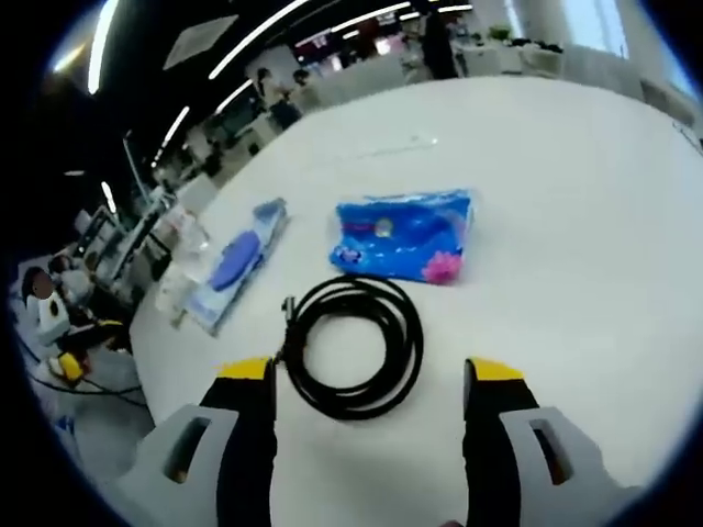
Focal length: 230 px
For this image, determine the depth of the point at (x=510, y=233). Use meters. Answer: 0.180 m, roughly.
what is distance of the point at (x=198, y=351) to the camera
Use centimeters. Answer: Roughly 23.2 cm.
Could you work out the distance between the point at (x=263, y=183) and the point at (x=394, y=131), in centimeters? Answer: roughly 33.7 cm
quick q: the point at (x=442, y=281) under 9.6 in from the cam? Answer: yes
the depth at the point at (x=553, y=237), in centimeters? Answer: Approximately 15.8 cm.
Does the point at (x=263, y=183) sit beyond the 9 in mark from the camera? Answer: yes
